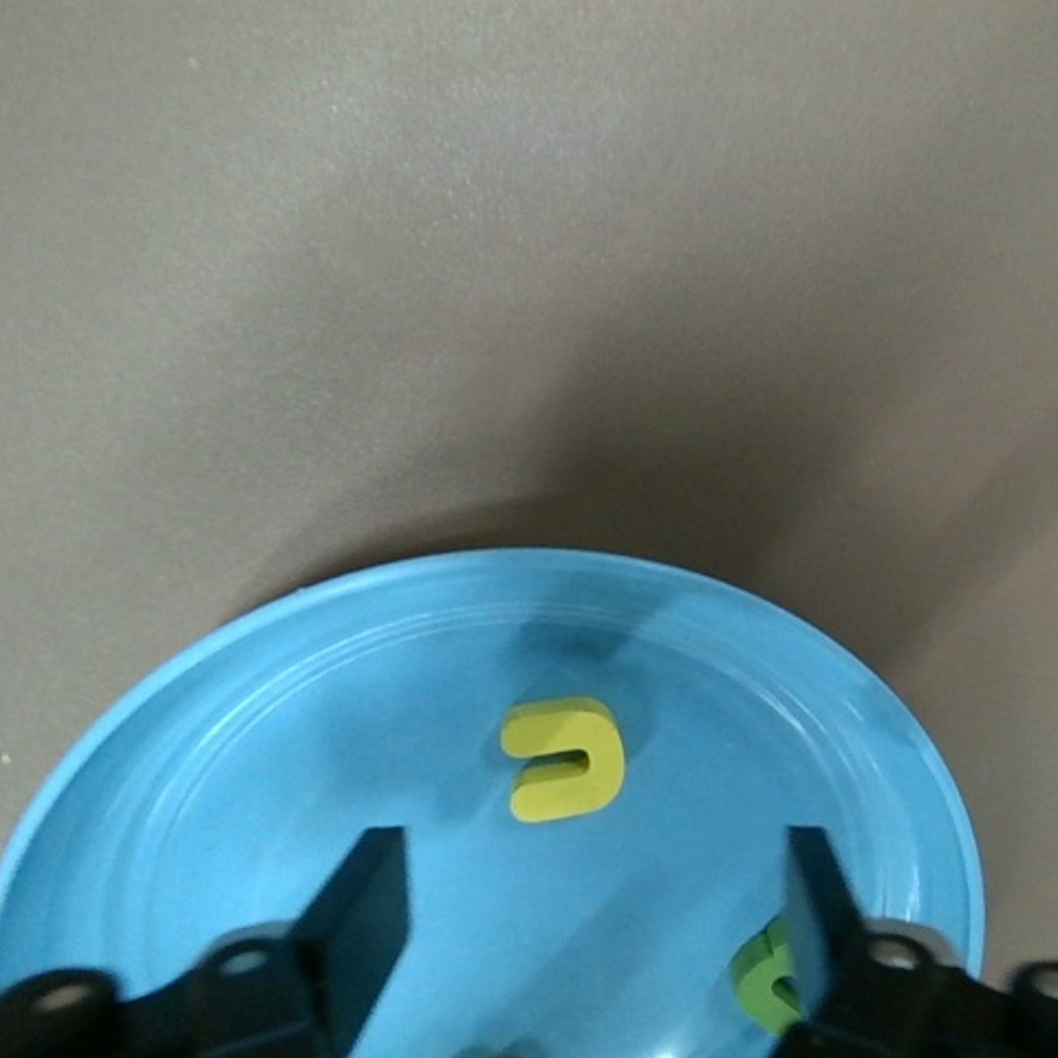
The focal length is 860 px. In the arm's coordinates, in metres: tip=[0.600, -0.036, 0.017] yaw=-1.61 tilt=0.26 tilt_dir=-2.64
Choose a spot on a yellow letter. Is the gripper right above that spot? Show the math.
Yellow letter: at (565, 757)
Where the gripper would land: (590, 807)
Offset right in the image ~ -0.006 m
Offset up in the image ~ 0.013 m
Image right, in the arm's axes = (cos(yaw), sin(yaw)) = (cos(-1.61), sin(-1.61)) = (-0.039, -0.999)
Image up, in the arm's axes = (-sin(yaw), cos(yaw)) = (0.999, -0.039)
Move = offset right * image right + offset up * image up = -0.006 * (-0.039, -0.999) + 0.013 * (0.999, -0.039) = (0.013, 0.005) m
Target = tip + move = (0.600, -0.036) + (0.013, 0.005) = (0.613, -0.031) m
Length of the move = sqrt(0.013**2 + 0.005**2) = 0.014 m
Lined up (within 0.02 m)? 0.014 < 0.02, so yes
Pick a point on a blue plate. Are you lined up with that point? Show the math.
Blue plate: at (203, 750)
Where the gripper would land: (590, 807)
Offset right in the image ~ -0.073 m
Offset up in the image ~ 0.023 m
Image right, in the arm's axes = (cos(yaw), sin(yaw)) = (cos(-1.61), sin(-1.61)) = (-0.039, -0.999)
Image up, in the arm's axes = (-sin(yaw), cos(yaw)) = (0.999, -0.039)
Move = offset right * image right + offset up * image up = -0.073 * (-0.039, -0.999) + 0.023 * (0.999, -0.039) = (0.026, 0.072) m
Target = tip + move = (0.600, -0.036) + (0.026, 0.072) = (0.626, 0.036) m
Length of the move = sqrt(0.026**2 + 0.072**2) = 0.077 m
Lined up (within 0.02 m)? 0.077 >= 0.02, so no
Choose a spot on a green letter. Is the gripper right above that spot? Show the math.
Green letter: at (765, 973)
Where the gripper would land: (590, 807)
Offset right in the image ~ 0.038 m
Offset up in the image ~ -0.044 m
Image right, in the arm's axes = (cos(yaw), sin(yaw)) = (cos(-1.61), sin(-1.61)) = (-0.039, -0.999)
Image up, in the arm's axes = (-sin(yaw), cos(yaw)) = (0.999, -0.039)
Move = offset right * image right + offset up * image up = 0.038 * (-0.039, -0.999) + (-0.044) * (0.999, -0.039) = (-0.045, -0.036) m
Target = tip + move = (0.600, -0.036) + (-0.045, -0.036) = (0.555, -0.072) m
Length of the move = sqrt((-0.045)**2 + (-0.036)**2) = 0.058 m
Lined up (within 0.02 m)? 0.058 >= 0.02, so no
